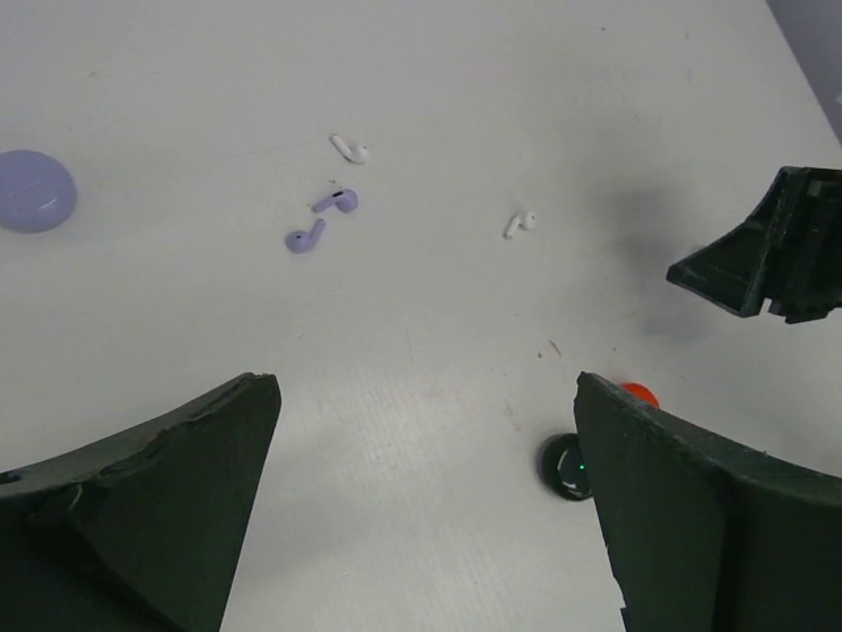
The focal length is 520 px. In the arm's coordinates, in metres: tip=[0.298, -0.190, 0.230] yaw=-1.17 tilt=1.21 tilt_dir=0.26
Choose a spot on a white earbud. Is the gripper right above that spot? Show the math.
White earbud: pixel (358, 154)
Spot straight below the gripper: (319, 439)
Error right in the image ≈ 0.013 m
Error up in the image ≈ 0.211 m
Image right, in the arm's axes = (cos(yaw), sin(yaw)) = (cos(-1.17), sin(-1.17)) = (0.390, -0.921)
Image up, in the arm's axes = (-sin(yaw), cos(yaw)) = (0.921, 0.390)
Move = error right * image right + error up * image up = 0.013 * (0.390, -0.921) + 0.211 * (0.921, 0.390) = (0.199, 0.070) m
New position = tip + move = (0.298, -0.190) + (0.199, 0.070) = (0.497, -0.120) m
Distance to move = sqrt(0.199^2 + 0.070^2) = 0.211 m
Lined up (within 0.02 m)? 0.211 >= 0.02, so no
